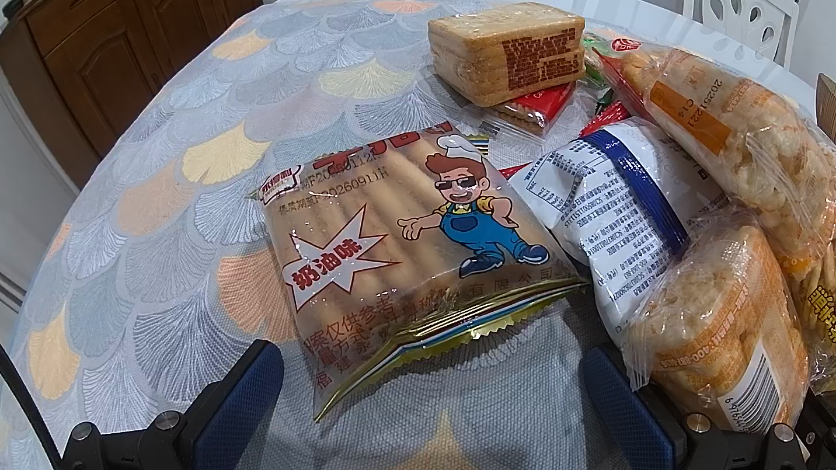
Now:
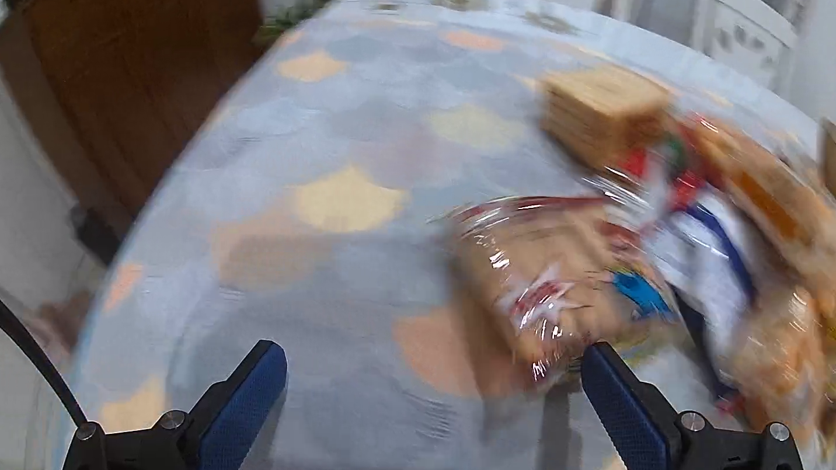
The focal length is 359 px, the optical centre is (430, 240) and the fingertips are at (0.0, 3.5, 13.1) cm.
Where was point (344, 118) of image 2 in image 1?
[250, 86]
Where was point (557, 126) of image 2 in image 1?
[441, 67]
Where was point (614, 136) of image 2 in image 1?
[499, 68]
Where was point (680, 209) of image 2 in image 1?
[579, 138]
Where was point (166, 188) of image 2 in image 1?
[105, 161]
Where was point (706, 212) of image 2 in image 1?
[609, 138]
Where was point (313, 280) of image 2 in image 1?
[174, 225]
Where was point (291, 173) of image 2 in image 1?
[191, 138]
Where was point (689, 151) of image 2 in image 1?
[613, 82]
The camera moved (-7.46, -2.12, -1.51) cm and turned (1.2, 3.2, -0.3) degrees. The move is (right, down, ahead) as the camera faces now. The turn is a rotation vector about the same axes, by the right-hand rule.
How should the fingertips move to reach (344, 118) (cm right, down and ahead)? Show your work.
In image 1: (250, 86)
Lens distortion: too large to triangulate
Estimated depth ≈ 20.4 cm
Right of the camera ≈ -5.2 cm
Down from the camera ≈ -7.4 cm
From the fingertips = (right, down, depth) − fingertips = (-5.2, -7.4, 20.4) − (0.0, 3.5, 13.1) = (-5.2, -10.9, 7.3) cm
If I closed now, would that point be between the fingertips? no
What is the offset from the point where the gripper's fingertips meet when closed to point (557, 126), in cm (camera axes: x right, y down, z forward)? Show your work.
In image 1: (441, 67)
Lens distortion: small
Without the rotation = (441, 67) rotated by (-1.2, -3.2, 0.3) degrees = (422, 76)
Disparity in x = 422 − 557 = -135 px
Pixels from centre = 422 − 430 = -8 px
Depth = (focal length × move right − pixels from centre × move ahead) ÷ disparity = (359 × (-7.46) − (-8) × (-1.51)) ÷ (-135) = (-2678.14 − 12.08) ÷ (-135) = -2690.22 ÷ (-135) = 19.9 cm
Right of the camera ≈ 7.6 cm
Down from the camera ≈ -6.8 cm
From the fingertips = (right, down, depth) − fingertips = (7.6, -6.8, 19.9) − (0.0, 3.5, 13.1) = (7.6, -10.3, 6.8) cm
If I closed now, would that point be between the fingertips? no
